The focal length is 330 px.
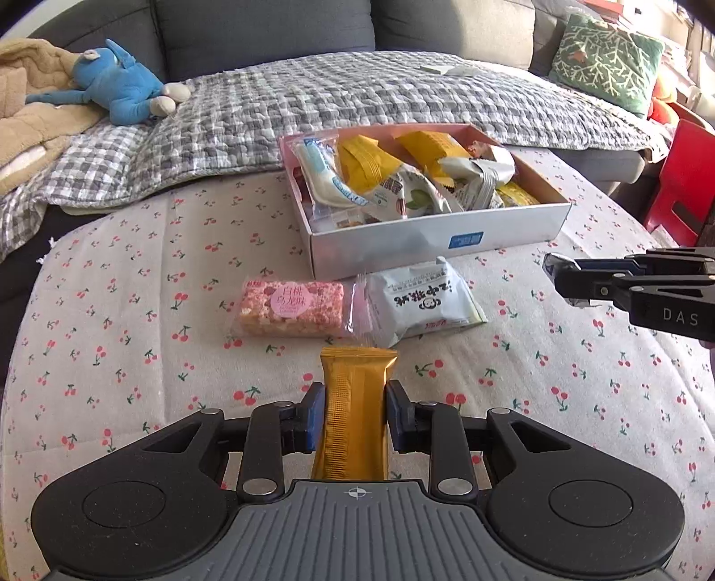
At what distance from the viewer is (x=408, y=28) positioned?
2.217ft

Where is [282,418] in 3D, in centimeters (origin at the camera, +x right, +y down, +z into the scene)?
(-2.3, 3.3, 9.4)

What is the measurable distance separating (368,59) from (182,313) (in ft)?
2.253

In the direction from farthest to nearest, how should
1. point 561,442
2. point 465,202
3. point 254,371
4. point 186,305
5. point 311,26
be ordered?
point 311,26
point 465,202
point 186,305
point 254,371
point 561,442

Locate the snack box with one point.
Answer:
[424, 210]

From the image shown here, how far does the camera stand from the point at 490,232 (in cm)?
26.0

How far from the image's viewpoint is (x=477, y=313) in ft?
0.737

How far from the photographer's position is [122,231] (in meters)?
0.307

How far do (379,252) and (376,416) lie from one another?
0.143 metres

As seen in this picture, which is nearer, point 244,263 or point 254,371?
point 254,371

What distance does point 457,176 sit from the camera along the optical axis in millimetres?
270

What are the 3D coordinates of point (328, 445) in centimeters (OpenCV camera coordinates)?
(-1.2, 5.2, 12.1)

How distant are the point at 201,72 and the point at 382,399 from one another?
2.828 feet

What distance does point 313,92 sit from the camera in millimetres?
399

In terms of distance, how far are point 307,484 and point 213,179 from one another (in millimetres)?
394

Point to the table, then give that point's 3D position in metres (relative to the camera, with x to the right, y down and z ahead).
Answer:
(134, 358), at (-0.169, 0.037, 0.210)

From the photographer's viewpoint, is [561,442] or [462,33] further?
[462,33]

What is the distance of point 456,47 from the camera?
28.28 inches

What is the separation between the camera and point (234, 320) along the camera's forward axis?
0.235 m
